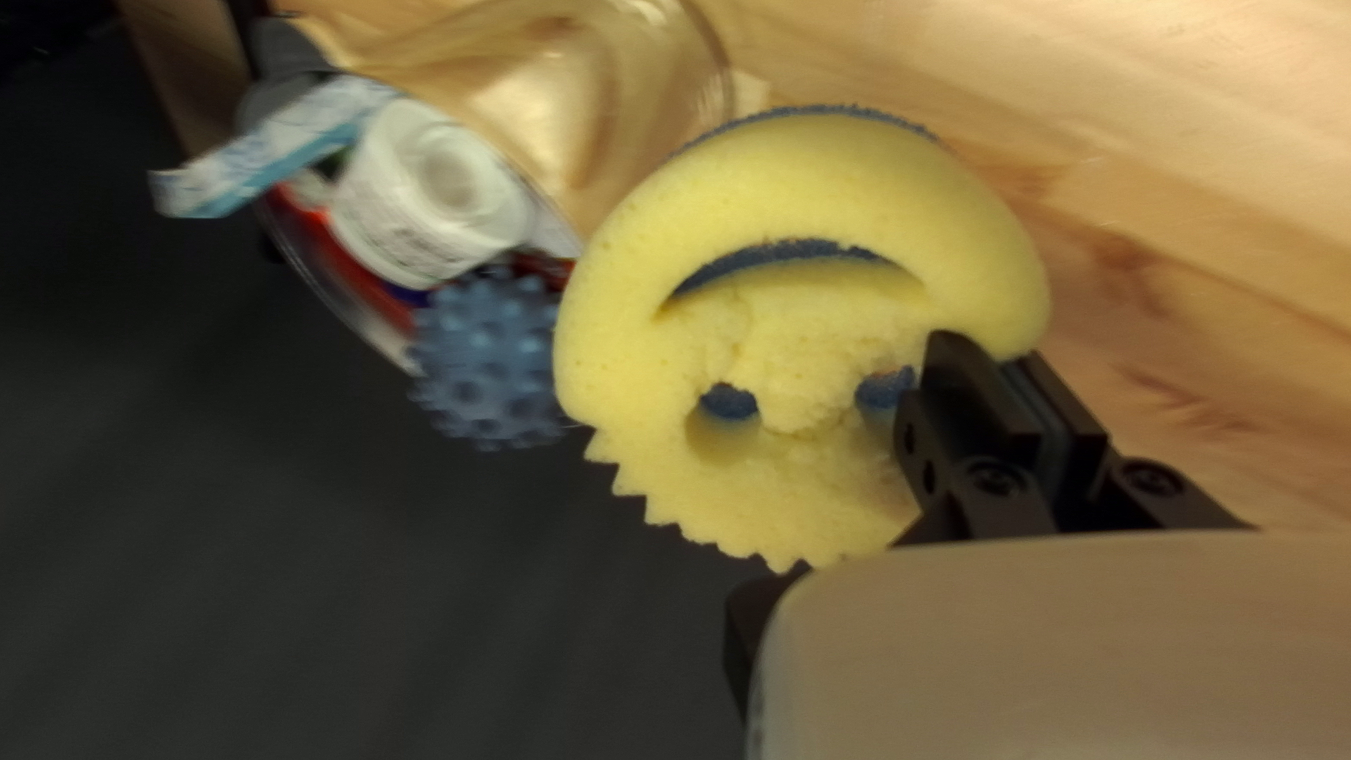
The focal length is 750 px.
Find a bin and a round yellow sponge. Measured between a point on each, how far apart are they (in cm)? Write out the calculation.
Bin: pixel (632, 94), depth ≈ 29.4 cm
Round yellow sponge: pixel (780, 347), depth ≈ 15.3 cm
Offset across the image ≈ 11.4 cm
Depth offset = 29.4 - 15.3 = 14.1 cm
Distance = √(offset across the image² + depth offset²) = √(11.4² + 14.1²) = 18.1 cm
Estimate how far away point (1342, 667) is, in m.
0.065
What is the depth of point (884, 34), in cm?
32.6
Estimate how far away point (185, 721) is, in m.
0.458
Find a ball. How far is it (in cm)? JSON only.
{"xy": [485, 370], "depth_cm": 28.6}
